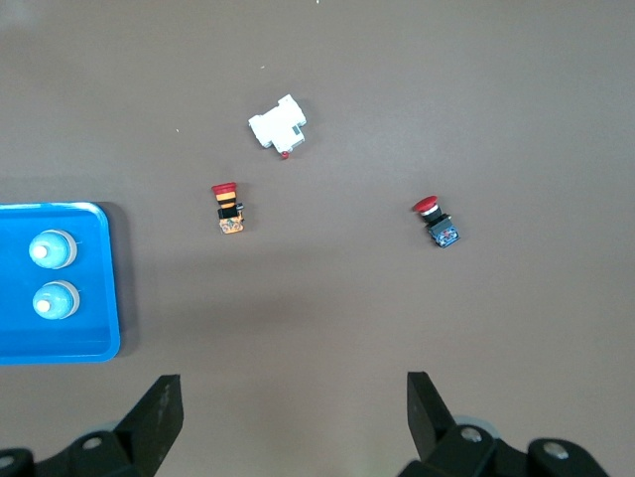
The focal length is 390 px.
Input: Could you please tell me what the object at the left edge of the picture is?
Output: It is a shallow blue tray with rounded corners.
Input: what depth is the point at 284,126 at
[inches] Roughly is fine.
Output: 23 inches.
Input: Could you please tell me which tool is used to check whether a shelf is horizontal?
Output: A spirit level
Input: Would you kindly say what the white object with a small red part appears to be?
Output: It looks like a small white plastic toy piece with a red tip.
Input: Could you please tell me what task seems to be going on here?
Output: Sorting small objects into a tray
